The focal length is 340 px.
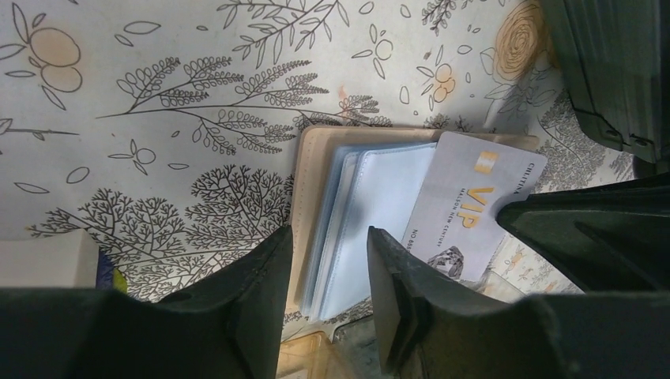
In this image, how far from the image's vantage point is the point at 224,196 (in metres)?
0.134

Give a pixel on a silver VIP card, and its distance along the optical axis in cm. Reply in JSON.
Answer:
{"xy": [467, 201], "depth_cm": 18.3}

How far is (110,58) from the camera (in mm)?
95

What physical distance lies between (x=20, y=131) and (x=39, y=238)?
0.036m

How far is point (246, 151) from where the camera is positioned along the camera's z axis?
12.9 cm

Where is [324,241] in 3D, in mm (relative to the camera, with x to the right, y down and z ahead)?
(-6, 23, 160)

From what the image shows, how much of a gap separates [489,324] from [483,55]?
0.514 ft

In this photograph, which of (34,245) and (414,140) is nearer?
(34,245)

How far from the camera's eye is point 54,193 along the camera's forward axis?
0.105 metres

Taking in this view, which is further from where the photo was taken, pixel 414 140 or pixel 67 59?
pixel 414 140

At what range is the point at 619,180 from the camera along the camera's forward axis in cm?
33.0

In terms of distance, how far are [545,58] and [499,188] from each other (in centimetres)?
7.9

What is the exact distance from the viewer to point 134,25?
0.094 meters

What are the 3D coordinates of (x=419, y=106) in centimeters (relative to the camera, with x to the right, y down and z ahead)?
(3.9, -4.1, 15.9)

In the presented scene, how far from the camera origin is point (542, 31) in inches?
6.86

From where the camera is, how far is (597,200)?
0.159 m

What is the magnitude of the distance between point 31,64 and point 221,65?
4.8 cm

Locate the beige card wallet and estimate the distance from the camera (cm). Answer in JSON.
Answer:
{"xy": [355, 190], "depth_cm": 14.9}

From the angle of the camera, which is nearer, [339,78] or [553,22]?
[339,78]
